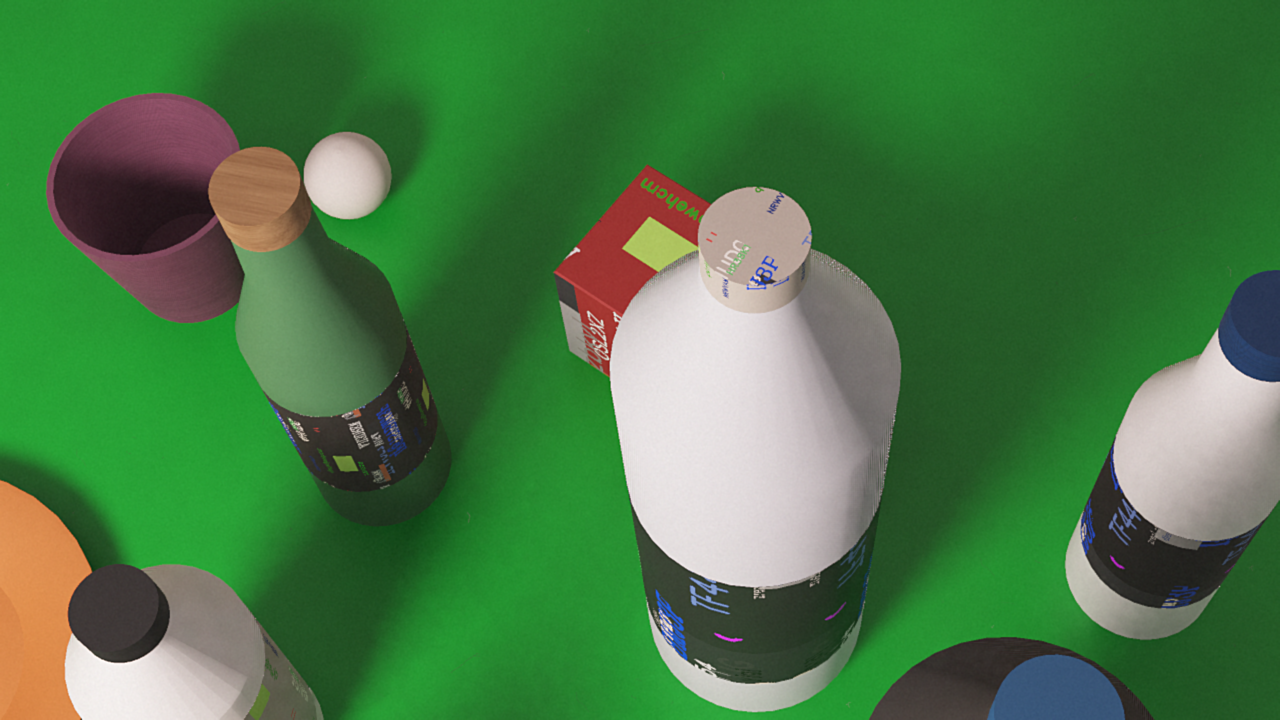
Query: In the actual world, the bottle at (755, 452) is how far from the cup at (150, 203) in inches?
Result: 16.6 inches
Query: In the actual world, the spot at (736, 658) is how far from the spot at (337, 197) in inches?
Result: 11.5 inches
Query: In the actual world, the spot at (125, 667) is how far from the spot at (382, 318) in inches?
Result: 6.0 inches
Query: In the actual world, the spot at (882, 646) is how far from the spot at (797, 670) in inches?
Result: 2.6 inches
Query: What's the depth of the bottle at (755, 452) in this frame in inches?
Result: 20.8 inches
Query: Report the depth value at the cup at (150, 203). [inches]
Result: 33.3 inches
